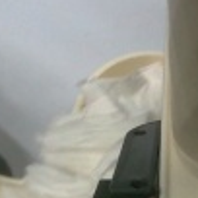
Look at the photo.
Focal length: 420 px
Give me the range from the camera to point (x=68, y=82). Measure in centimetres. 24.0 cm
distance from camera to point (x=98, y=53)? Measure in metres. 0.247 m
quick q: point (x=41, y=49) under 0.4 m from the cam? yes
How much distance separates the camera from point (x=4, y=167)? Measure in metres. 0.187 m
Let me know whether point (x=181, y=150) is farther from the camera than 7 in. no
